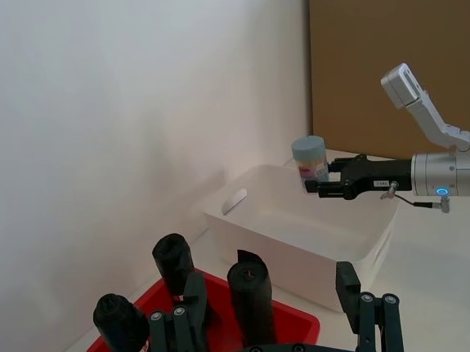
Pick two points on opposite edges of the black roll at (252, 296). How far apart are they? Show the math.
Real size ≈ 4.2 cm
Opposite edges: (232, 301), (271, 293)
Apparent size = √((271 − 232)² + (301 − 293)²) = 40 px
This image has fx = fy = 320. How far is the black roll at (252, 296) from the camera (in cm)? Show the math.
Distance = focal length × real size / apparent size = 320 × 4.2 / 40 = 33.6 cm
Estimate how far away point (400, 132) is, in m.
0.85
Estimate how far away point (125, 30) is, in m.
0.47
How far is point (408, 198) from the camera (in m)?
0.72
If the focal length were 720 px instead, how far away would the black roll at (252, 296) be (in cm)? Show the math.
Distance = focal length × real size / apparent size = 720 × 4.2 / 40 = 75.6 cm
